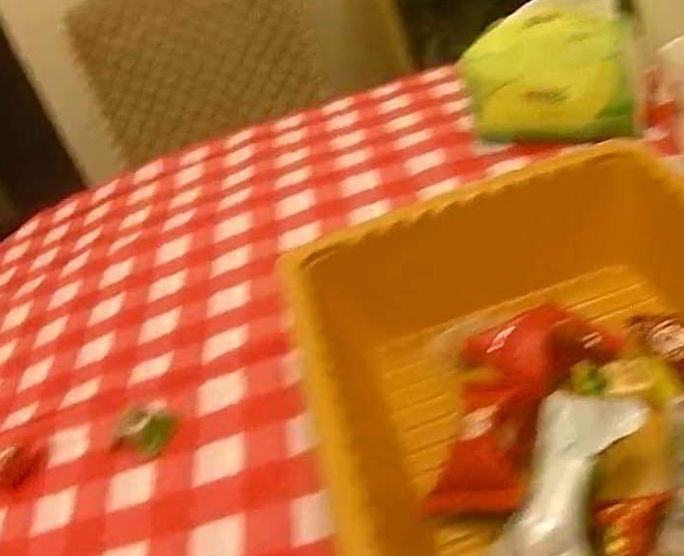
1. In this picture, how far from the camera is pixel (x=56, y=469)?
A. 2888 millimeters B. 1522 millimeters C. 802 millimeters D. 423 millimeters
D
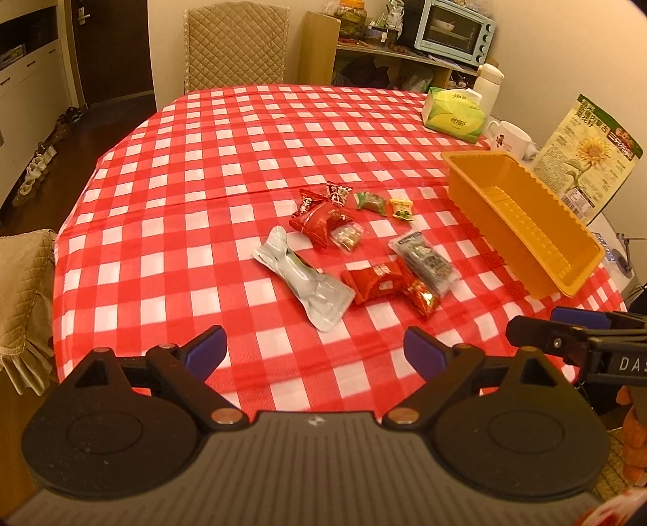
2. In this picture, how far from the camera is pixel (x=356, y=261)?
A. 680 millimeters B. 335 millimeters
B
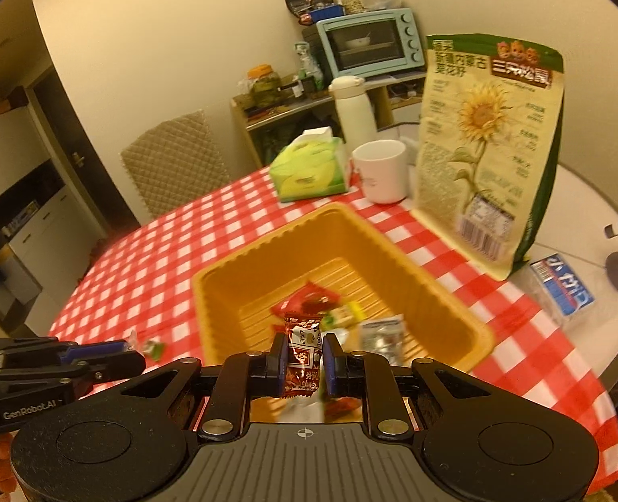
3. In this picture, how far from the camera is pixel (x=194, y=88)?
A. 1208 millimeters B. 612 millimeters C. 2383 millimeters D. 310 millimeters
A
